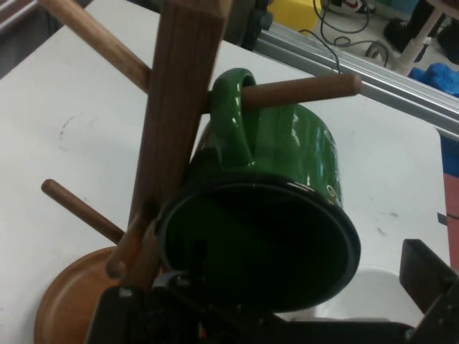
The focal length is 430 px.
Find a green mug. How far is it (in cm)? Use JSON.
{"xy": [257, 225], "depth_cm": 23.1}
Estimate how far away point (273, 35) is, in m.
0.855
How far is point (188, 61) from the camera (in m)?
0.160
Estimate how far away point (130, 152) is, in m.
0.523
